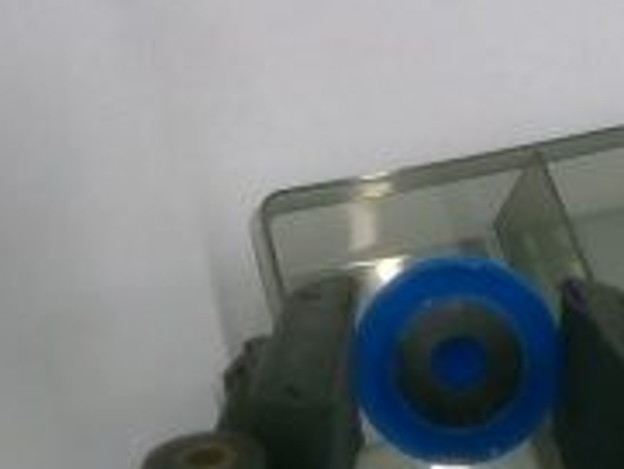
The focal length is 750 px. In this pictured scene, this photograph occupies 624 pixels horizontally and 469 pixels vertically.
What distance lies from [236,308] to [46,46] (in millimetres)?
97

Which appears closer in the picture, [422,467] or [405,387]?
[405,387]

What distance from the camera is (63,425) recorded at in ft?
0.578

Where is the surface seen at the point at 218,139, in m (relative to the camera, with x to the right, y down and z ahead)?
(-0.025, -0.026, 0.214)

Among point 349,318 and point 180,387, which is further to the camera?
point 180,387

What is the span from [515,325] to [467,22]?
175 millimetres

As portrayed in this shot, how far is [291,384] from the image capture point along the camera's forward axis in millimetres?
74

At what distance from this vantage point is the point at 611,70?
0.234m

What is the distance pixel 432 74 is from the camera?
0.229 metres

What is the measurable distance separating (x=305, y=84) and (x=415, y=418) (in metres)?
0.153

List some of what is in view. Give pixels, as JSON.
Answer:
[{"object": "clamped blue ring", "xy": [456, 360]}]

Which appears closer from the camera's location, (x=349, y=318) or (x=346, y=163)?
(x=349, y=318)

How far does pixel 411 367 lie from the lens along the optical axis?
86 millimetres

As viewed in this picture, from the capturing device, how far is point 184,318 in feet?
0.622

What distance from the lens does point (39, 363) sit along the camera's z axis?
183mm

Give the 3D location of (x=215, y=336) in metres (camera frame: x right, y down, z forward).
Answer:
(-0.023, 0.026, 0.188)

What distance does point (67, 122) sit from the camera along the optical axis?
0.702ft

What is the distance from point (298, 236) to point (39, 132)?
0.085 metres
